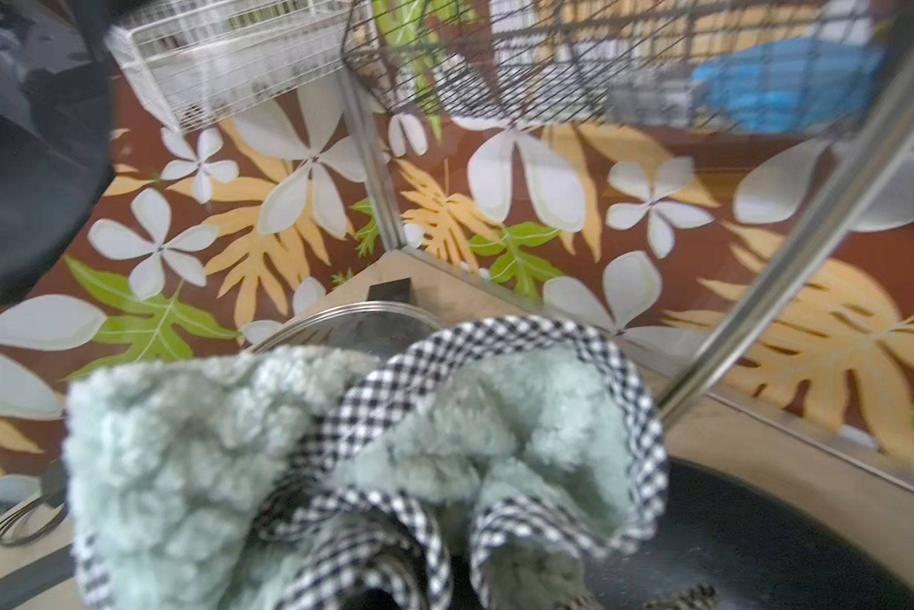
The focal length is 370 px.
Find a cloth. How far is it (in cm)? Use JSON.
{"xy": [257, 481], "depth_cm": 6.0}
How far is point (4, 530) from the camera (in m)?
0.464
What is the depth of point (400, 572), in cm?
6.0
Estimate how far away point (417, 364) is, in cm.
6.8
